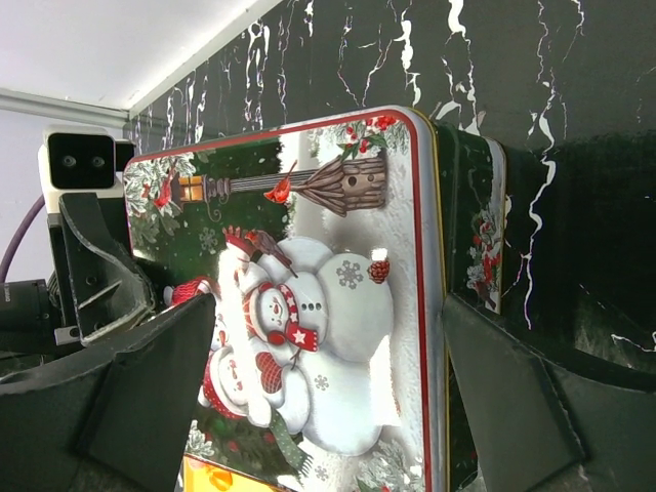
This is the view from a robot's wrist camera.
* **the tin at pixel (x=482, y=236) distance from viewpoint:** 158 millimetres
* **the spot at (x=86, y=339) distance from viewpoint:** 237 millimetres
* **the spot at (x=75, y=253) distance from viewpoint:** 247 millimetres
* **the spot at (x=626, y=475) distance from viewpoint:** 60 millimetres
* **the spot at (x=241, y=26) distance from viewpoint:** 390 millimetres
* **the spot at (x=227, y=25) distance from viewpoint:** 416 millimetres
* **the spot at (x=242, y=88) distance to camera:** 389 millimetres
